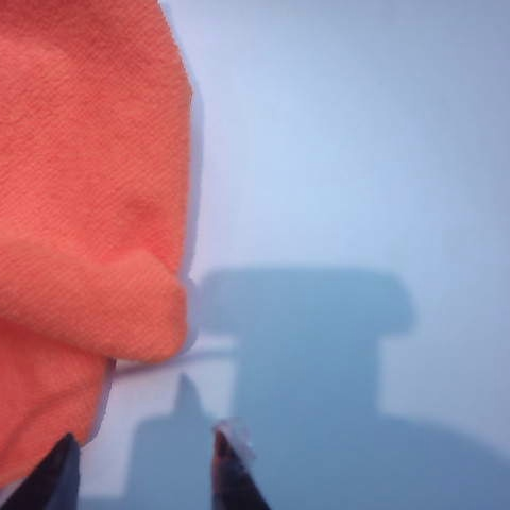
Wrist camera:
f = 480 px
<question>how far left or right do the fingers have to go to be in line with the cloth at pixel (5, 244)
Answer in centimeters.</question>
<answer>5.2 cm to the left</answer>
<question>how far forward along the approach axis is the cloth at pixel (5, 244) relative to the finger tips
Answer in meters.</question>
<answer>0.070 m</answer>
